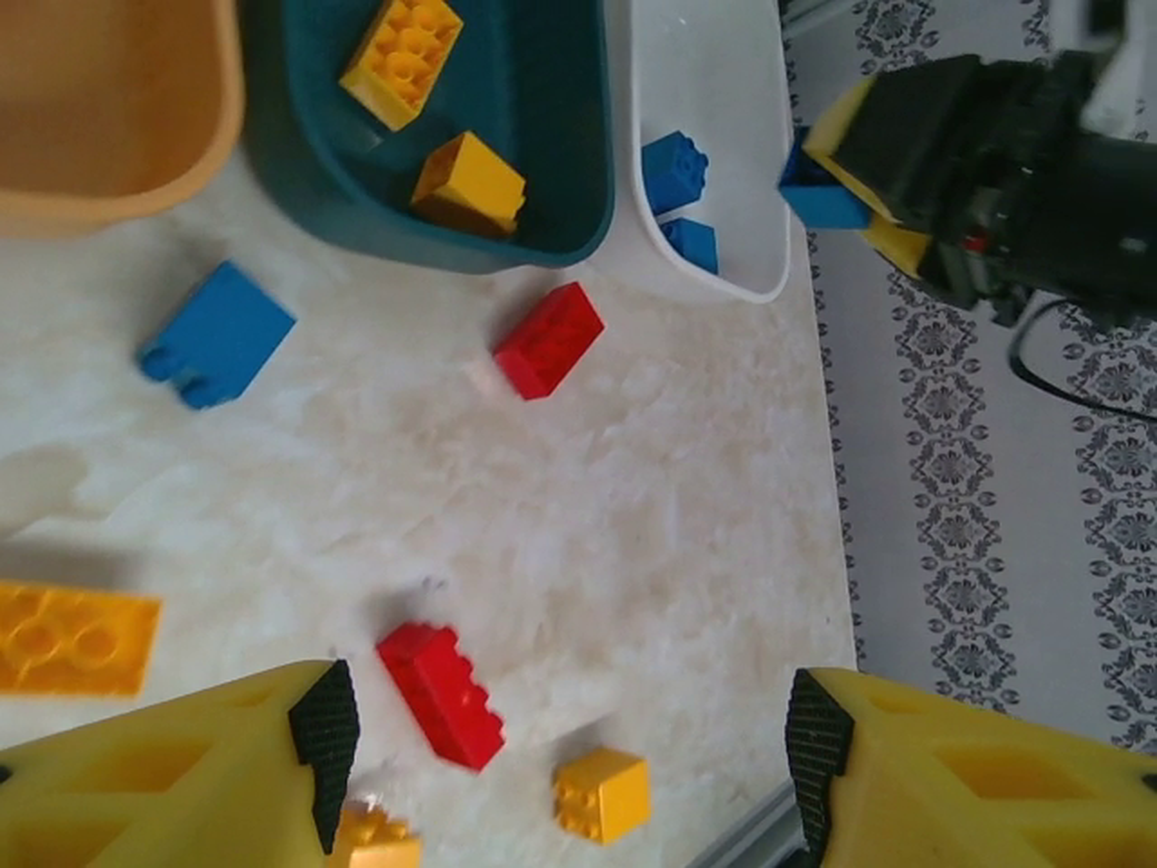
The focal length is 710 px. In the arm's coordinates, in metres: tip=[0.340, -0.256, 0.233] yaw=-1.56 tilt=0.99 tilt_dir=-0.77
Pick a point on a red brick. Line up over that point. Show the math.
Red brick: at (443, 691)
Going straight down, the gripper lands at: (129, 617)
Offset right in the picture: about 0.118 m
Offset up in the picture: about -0.034 m
Picture right, in the arm's axes = (cos(yaw), sin(yaw)) = (cos(-1.56), sin(-1.56)) = (0.011, -1.000)
Picture up, in the arm's axes = (-sin(yaw), cos(yaw)) = (1.000, 0.011)
Move = offset right * picture right + offset up * picture up = 0.118 * (0.011, -1.000) + (-0.034) * (1.000, 0.011) = (-0.033, -0.118) m
New position = tip + move = (0.340, -0.256) + (-0.033, -0.118) = (0.307, -0.374) m
Length of the move = sqrt((-0.033)^2 + (-0.118)^2) = 0.123 m
Lined up to begin with (within 0.02 m)? 0.123 >= 0.02, so no
